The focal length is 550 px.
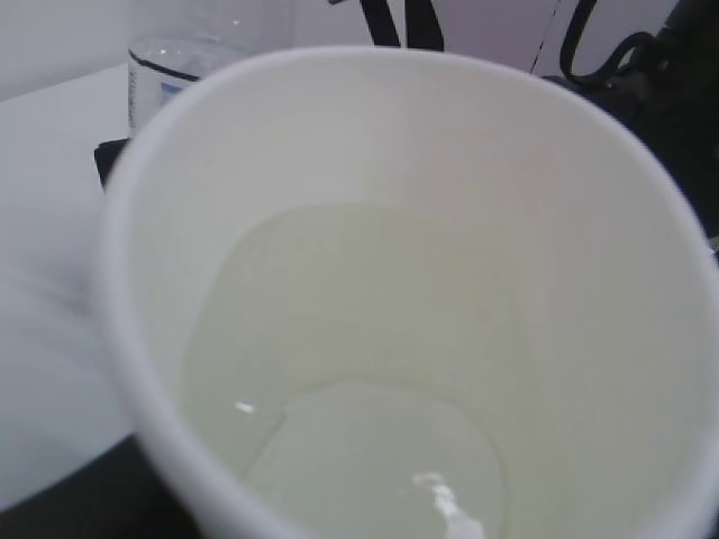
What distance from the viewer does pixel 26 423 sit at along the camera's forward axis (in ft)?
0.722

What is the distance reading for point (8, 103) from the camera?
1.429 feet

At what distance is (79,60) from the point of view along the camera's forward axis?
495 millimetres

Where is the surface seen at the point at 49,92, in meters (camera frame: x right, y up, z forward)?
(-0.258, 0.132, 0.465)

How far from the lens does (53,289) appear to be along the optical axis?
284 millimetres

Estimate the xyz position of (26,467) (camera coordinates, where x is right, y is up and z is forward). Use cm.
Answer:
(-12.3, -8.0, 20.5)

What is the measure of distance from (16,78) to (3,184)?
144mm

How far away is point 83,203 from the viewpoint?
0.350 m

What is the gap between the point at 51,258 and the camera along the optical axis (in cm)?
30.2

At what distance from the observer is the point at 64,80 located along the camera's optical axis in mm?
487

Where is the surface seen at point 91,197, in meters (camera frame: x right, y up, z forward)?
(-0.172, 0.035, 0.358)

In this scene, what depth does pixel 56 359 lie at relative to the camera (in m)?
0.249

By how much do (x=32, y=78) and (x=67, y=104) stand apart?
0.119ft

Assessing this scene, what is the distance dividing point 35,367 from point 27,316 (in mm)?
35

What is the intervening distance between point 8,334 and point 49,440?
6.5 centimetres

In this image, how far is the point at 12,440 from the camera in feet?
0.697

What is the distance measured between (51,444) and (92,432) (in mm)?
15

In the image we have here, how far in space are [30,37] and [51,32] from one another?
2.1 cm
